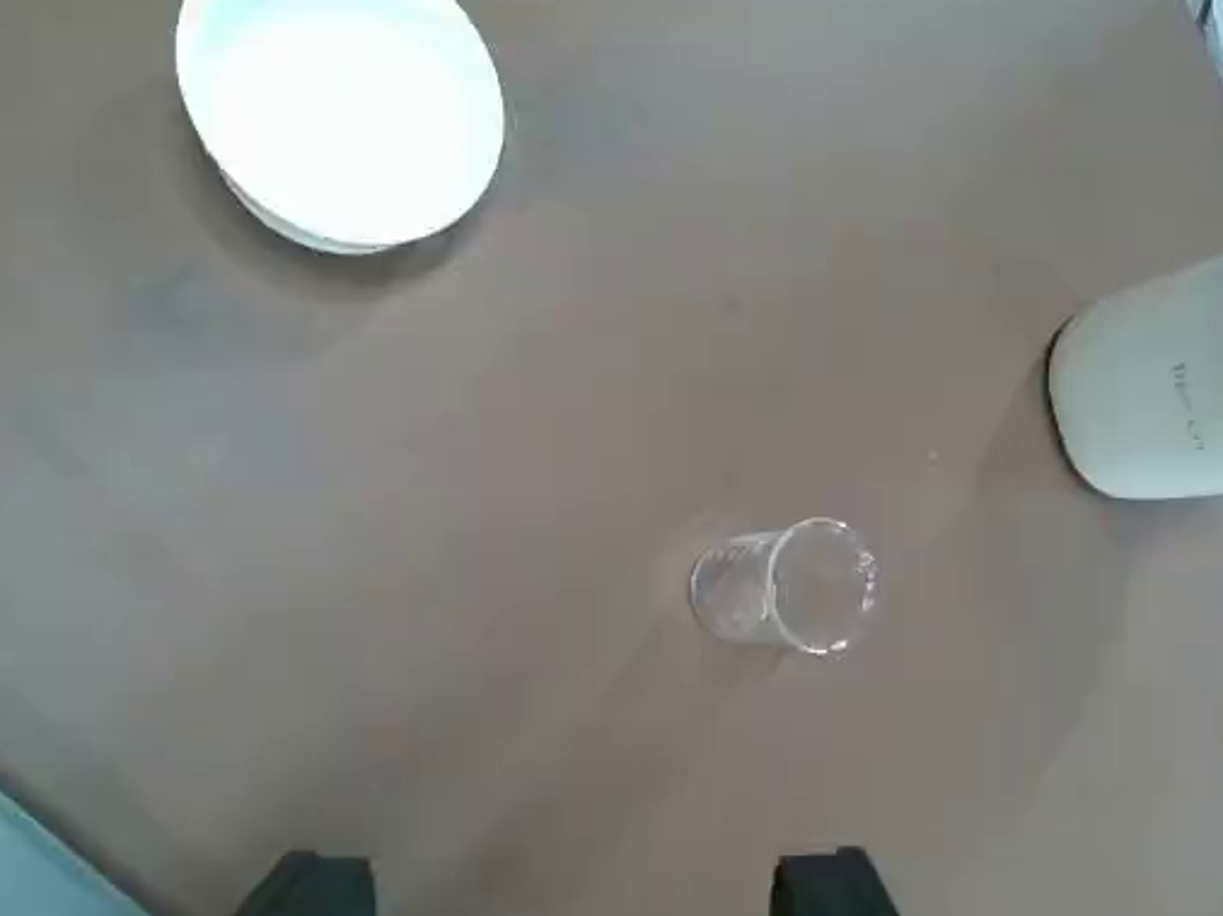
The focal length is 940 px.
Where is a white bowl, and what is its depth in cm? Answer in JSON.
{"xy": [346, 105], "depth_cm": 37.8}
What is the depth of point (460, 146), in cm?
37.7
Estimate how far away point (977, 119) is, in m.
0.573
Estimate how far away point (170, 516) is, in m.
0.356
